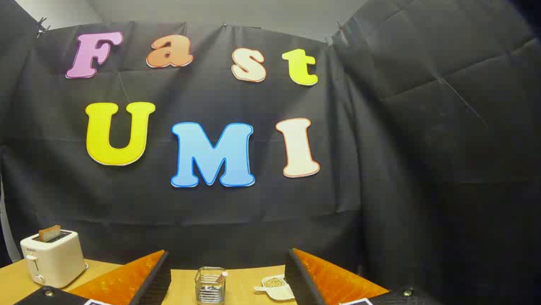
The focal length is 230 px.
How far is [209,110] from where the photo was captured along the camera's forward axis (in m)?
0.926

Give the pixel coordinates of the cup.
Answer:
(210, 287)

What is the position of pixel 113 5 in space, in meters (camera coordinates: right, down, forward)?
(-1.449, -1.749, 1.469)

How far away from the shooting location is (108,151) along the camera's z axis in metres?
0.796

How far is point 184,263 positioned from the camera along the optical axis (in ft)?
2.485

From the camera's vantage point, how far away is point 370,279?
0.717 metres

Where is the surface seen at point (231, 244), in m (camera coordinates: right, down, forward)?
(-0.138, 0.398, 0.809)

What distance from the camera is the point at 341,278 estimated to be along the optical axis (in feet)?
0.350

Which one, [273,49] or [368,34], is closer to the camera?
[368,34]

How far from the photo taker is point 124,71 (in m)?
0.893

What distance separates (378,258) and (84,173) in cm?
123.4

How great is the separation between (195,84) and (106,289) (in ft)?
3.273

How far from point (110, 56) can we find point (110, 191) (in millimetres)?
789

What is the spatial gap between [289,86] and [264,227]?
2.288 ft

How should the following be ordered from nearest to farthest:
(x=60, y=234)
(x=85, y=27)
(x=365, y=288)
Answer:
(x=365, y=288), (x=60, y=234), (x=85, y=27)

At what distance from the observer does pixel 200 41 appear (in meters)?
1.005

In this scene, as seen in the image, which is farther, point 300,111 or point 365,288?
point 300,111

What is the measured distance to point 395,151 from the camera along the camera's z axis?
0.775 metres
